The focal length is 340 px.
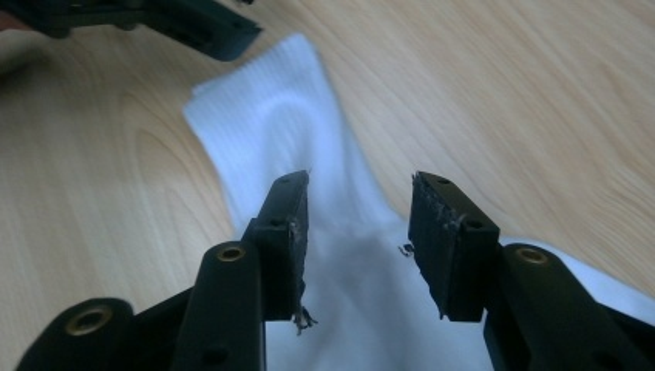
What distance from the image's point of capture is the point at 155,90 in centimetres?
18.7

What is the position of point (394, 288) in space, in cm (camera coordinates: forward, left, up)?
(14.5, -2.9, -4.5)

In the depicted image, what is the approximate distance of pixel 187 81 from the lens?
188 mm

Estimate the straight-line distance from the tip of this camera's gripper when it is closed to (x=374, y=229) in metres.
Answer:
0.046

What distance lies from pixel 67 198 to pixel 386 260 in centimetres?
16.3

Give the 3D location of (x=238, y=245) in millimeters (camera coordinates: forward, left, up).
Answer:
(73, 19, -13)

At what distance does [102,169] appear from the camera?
0.572ft

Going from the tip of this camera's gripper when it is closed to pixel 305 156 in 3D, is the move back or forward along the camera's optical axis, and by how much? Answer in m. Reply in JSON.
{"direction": "forward", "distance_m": 0.055}

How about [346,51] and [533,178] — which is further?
[346,51]

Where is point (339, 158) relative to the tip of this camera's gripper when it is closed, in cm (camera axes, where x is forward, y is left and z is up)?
(5.4, 0.3, 2.0)

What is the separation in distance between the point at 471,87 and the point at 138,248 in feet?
0.613

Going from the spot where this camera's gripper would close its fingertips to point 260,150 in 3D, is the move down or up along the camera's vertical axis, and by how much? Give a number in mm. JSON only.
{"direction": "up", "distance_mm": 24}

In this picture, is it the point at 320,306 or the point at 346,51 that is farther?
the point at 346,51

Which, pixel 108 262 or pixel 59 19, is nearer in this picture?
pixel 59 19

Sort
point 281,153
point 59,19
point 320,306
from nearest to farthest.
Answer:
point 59,19, point 320,306, point 281,153

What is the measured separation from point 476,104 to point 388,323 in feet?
0.385

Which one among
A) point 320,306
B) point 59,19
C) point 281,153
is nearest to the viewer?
point 59,19

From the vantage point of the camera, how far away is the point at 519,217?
6.08 inches

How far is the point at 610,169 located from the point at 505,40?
0.085 m

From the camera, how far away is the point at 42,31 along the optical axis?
105mm

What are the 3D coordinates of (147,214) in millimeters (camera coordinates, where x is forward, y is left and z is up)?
(165, 89, -14)

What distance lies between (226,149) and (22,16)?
0.088 meters

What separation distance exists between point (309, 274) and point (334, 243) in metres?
0.018

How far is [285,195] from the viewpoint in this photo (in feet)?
0.288

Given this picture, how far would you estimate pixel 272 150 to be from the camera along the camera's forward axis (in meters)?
0.170

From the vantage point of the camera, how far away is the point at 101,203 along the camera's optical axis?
168 millimetres

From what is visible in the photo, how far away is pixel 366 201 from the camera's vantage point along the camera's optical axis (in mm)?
159
